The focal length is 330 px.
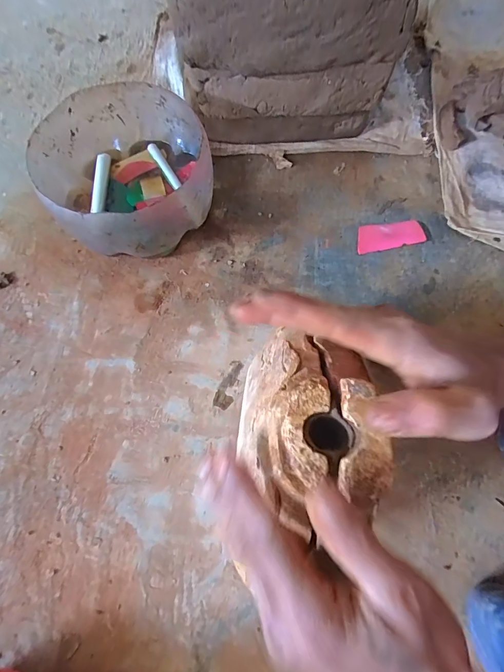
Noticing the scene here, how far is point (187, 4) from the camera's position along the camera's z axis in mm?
391

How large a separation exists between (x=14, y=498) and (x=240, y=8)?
651 mm

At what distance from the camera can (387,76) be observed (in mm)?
489

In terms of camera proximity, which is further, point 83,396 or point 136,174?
point 136,174

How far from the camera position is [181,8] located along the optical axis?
39.5cm

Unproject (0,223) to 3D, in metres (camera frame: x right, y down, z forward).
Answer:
(-0.417, -0.186, 0.553)

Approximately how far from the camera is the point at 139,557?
15.56 inches

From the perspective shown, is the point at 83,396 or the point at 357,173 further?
the point at 357,173

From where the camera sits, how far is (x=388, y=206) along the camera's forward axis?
1.837 feet

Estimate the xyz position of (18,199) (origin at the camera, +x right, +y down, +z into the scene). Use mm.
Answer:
(-398, -233, 569)

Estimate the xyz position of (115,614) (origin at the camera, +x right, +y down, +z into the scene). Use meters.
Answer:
(-0.155, 0.316, 0.379)

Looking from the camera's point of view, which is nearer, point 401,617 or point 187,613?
point 401,617

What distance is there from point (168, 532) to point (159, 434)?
0.117m

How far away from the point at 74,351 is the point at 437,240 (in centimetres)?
58.1

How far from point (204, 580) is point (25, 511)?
23.5 cm

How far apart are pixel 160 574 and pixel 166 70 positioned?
2.787 ft

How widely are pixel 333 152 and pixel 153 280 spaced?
1.276 feet

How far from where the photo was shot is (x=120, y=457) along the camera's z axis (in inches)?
17.12

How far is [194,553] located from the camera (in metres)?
0.399

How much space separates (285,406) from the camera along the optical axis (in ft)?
0.640

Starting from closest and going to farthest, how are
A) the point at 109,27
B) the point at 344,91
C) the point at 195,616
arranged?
the point at 195,616, the point at 344,91, the point at 109,27

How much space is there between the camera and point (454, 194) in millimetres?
553

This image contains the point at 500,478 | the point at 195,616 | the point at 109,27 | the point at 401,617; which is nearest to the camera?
the point at 401,617
